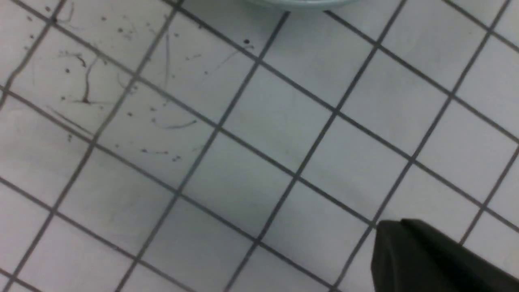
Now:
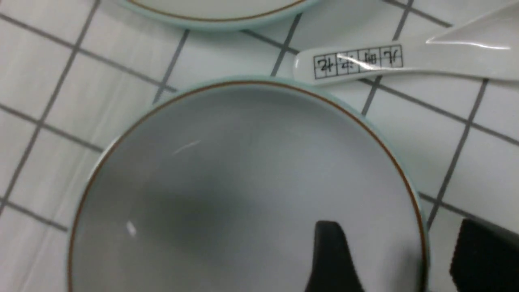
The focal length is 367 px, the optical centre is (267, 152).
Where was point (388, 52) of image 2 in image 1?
out of view
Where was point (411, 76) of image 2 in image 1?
out of view
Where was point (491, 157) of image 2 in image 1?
out of view
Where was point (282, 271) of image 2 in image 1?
out of view
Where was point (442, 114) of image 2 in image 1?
out of view
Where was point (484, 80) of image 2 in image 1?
out of view
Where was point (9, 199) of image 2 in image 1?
out of view
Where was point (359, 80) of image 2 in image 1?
out of view
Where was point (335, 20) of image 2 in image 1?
out of view
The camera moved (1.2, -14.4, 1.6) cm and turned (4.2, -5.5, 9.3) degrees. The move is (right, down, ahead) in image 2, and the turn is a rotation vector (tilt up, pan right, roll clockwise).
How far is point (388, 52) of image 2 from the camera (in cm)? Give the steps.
Same point in image 1: out of view, so can't triangulate
Estimated depth: about 17.2 cm
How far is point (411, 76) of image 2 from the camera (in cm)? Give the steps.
Same point in image 1: out of view, so can't triangulate
Estimated depth: about 17.8 cm
